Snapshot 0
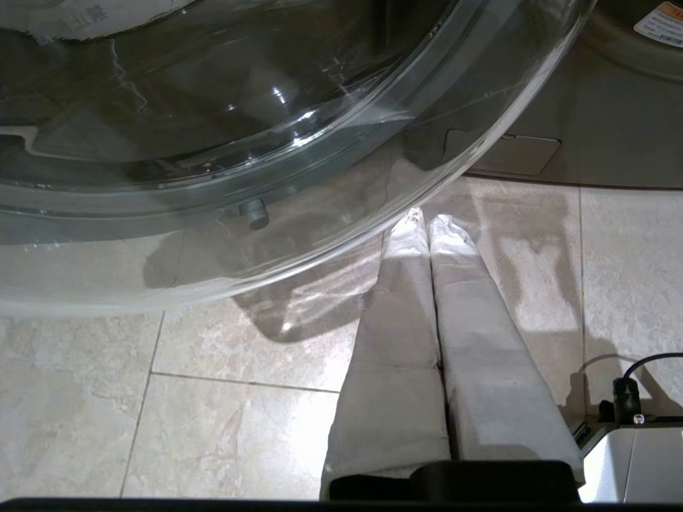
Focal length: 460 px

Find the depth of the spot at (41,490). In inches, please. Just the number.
27.6
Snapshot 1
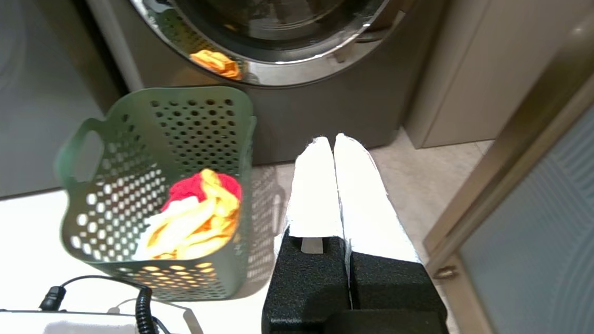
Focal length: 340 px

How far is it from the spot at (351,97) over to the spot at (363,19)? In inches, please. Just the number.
8.2
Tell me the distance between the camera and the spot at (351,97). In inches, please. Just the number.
32.6
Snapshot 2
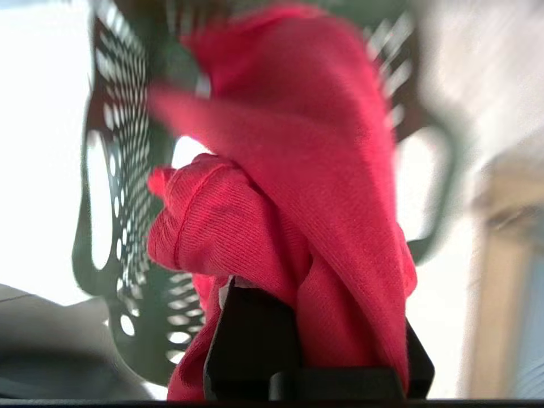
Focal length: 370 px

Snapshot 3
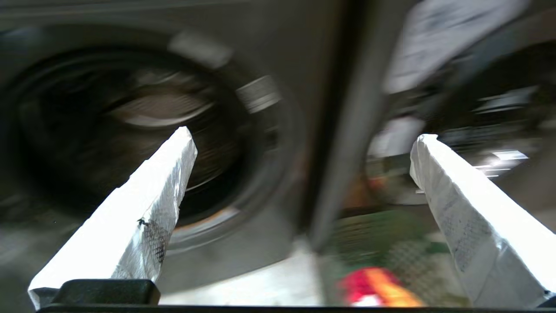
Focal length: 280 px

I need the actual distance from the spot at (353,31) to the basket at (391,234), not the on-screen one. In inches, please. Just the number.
26.1
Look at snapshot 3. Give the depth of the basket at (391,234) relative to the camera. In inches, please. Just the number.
34.3
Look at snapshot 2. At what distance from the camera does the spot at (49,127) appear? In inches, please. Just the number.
21.5
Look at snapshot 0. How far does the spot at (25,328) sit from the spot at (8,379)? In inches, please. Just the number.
3.1
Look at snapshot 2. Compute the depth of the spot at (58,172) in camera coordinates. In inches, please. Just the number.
22.2
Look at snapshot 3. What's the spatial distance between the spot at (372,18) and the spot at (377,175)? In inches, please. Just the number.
15.5
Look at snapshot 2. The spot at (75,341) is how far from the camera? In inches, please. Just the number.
24.6
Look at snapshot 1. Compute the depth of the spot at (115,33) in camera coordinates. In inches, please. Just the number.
24.4
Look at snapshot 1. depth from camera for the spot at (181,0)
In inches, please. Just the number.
22.5
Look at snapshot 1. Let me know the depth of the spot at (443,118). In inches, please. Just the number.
36.6
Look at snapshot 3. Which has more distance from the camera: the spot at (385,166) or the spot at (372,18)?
spot at (385,166)
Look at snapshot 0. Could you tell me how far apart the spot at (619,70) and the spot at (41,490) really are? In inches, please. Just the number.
37.9
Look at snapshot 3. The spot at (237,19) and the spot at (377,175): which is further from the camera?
spot at (377,175)
